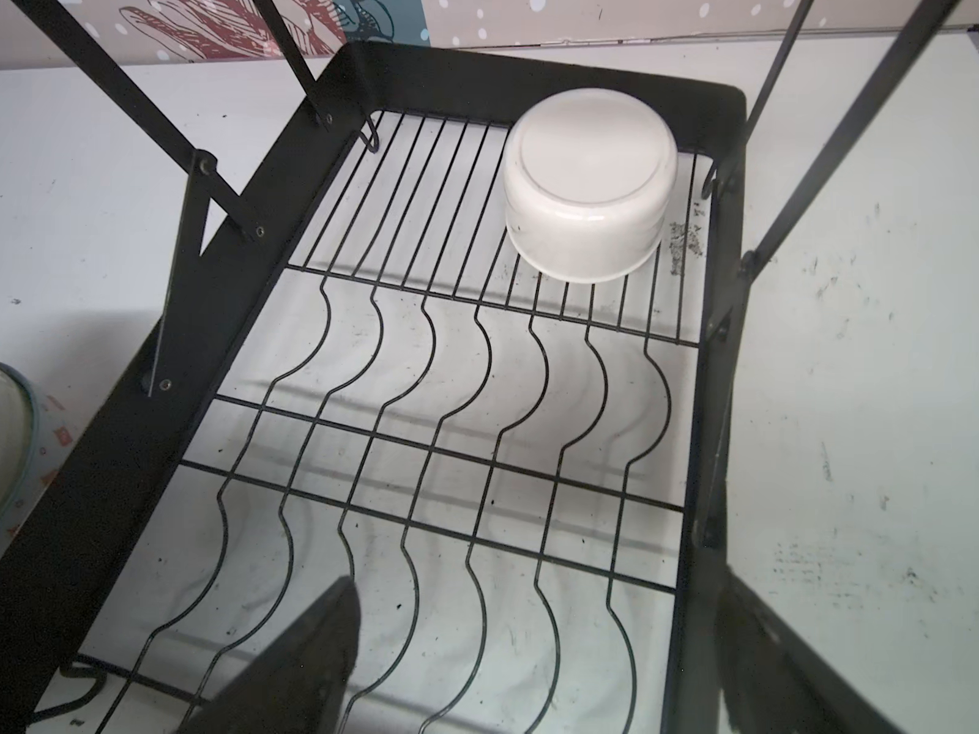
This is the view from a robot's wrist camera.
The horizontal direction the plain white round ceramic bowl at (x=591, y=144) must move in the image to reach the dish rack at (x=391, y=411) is left.
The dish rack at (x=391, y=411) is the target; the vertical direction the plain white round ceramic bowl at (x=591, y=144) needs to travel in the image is down.
